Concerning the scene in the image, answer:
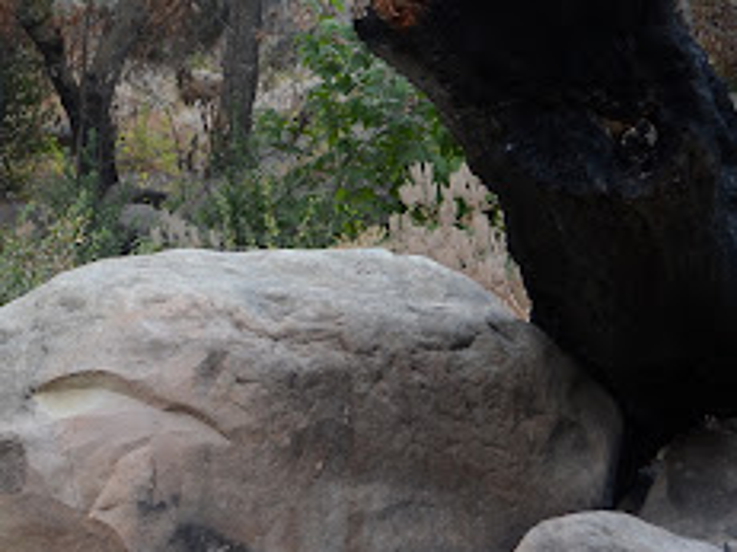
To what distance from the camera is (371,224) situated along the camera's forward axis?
9.76 meters

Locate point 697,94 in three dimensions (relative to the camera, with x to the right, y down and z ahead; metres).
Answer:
(0.72, -0.40, 3.68)

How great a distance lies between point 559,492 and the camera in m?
4.25

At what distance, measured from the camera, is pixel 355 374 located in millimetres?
4061

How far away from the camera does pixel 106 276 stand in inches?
167

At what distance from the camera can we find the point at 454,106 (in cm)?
383

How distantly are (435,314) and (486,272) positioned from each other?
294cm

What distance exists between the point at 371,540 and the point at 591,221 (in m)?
0.94

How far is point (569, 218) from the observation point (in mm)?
3852

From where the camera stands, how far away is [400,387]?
4.12 meters

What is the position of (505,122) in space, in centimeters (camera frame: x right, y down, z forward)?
(31, -35, 379)

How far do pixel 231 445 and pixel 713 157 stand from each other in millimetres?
1273

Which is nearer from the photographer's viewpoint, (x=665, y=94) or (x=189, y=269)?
(x=665, y=94)

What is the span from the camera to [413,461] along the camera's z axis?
4107mm

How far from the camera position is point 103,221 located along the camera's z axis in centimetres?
1101

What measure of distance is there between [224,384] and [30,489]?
516 millimetres

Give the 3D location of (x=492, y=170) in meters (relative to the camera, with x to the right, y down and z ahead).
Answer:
(0.29, -0.25, 3.92)

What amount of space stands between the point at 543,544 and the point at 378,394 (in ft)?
2.49

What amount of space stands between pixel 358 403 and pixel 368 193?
19.1ft
